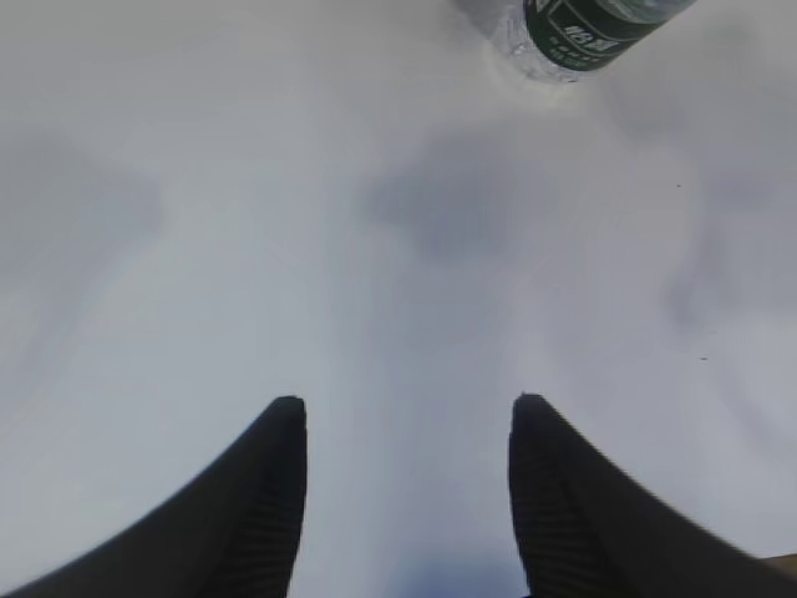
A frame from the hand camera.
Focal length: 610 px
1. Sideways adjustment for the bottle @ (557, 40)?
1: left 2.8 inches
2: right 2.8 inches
2: right 2.8 inches
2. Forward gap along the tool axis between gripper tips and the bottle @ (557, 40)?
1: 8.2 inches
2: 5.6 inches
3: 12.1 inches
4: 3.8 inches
1: 8.2 inches
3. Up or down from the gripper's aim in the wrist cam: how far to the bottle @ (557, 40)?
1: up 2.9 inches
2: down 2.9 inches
1: up 2.9 inches
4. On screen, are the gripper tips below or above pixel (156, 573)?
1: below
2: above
2: above
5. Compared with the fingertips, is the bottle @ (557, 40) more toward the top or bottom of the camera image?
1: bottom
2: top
2: top
